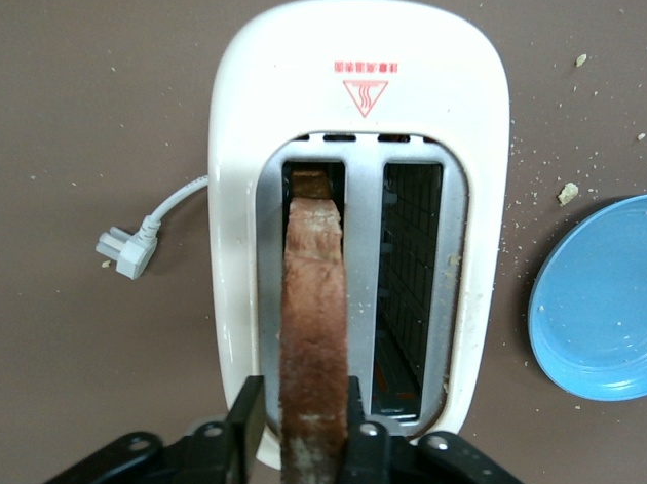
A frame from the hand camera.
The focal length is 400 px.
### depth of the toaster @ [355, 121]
154 millimetres

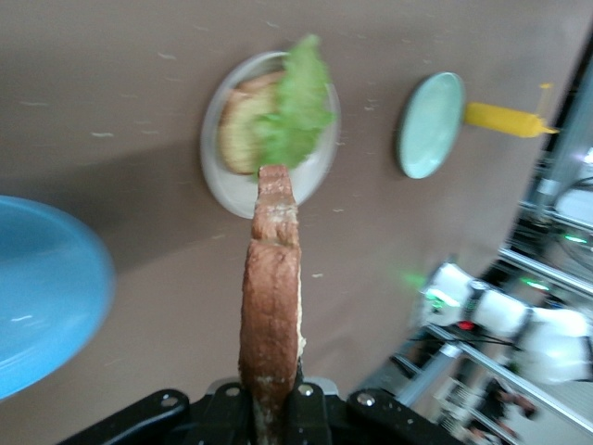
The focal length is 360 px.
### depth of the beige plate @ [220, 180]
410 millimetres

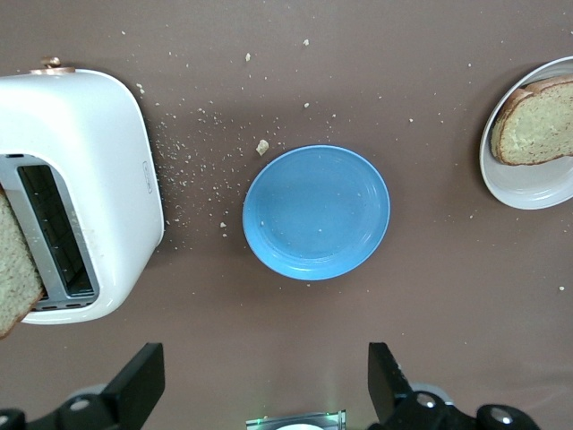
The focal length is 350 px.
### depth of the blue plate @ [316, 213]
481 millimetres

